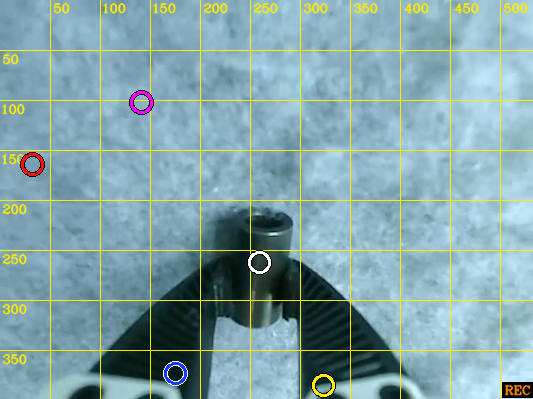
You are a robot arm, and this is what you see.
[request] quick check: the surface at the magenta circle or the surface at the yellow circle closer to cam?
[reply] surface at the yellow circle
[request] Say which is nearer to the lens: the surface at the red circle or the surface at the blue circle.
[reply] surface at the blue circle
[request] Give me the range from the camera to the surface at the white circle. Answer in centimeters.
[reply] 10.9
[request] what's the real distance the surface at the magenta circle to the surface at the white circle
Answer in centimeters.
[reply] 5.6
